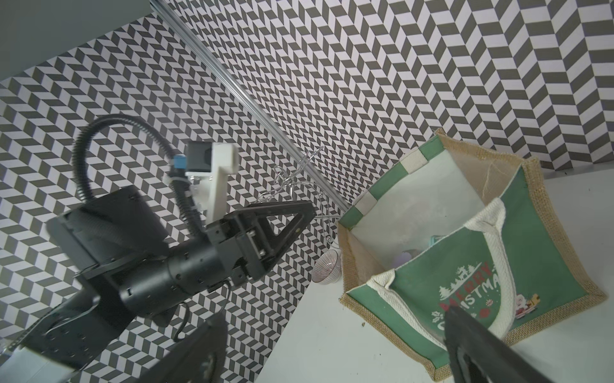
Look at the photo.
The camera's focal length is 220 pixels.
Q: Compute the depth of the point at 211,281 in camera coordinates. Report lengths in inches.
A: 8.7 inches
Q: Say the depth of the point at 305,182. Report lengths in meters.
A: 0.916 meters
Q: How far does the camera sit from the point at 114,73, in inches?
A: 23.8 inches
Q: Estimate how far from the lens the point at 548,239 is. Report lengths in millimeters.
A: 248 millimeters
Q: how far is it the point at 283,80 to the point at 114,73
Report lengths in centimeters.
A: 47.6 centimeters
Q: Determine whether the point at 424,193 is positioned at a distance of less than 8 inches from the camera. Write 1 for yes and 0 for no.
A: 0
